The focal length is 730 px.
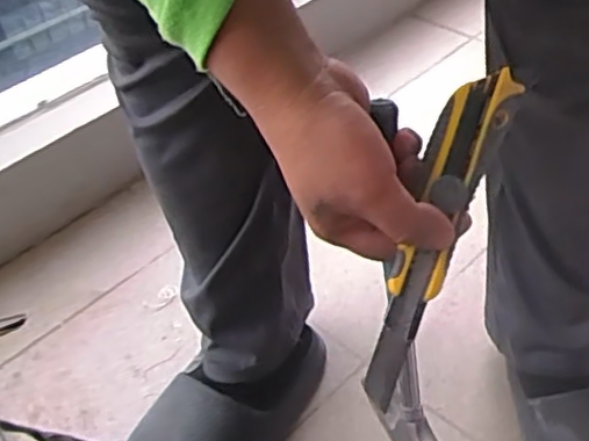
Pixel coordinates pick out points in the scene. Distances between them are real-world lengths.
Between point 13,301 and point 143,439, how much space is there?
30.6 cm

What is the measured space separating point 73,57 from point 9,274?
0.28m

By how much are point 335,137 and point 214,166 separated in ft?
0.64

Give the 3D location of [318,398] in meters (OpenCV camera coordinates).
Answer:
(0.025, 0.180, 0.732)

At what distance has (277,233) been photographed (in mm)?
642

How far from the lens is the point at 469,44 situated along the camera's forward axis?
45.86 inches

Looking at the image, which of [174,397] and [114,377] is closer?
[174,397]

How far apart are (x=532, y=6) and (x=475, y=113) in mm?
87

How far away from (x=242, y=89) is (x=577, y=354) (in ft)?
1.29

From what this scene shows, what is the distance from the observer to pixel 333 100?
0.39 meters

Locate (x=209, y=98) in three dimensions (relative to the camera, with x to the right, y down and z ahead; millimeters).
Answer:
(-61, -88, 527)

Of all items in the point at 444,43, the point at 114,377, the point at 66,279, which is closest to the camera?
the point at 114,377

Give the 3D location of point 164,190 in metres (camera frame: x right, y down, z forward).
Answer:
(-0.104, -0.024, 0.592)

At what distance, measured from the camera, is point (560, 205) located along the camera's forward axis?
0.56 metres

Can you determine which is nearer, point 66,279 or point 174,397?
point 174,397

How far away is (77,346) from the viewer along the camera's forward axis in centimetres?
83.3

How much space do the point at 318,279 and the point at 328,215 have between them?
1.451 ft

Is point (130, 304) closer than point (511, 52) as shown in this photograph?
No

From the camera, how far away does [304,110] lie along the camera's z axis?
1.238 feet

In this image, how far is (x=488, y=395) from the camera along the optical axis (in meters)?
0.71

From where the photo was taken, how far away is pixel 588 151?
21.18 inches

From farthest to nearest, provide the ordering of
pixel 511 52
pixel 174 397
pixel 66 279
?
pixel 66 279, pixel 174 397, pixel 511 52

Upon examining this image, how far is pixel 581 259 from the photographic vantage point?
22.68 inches
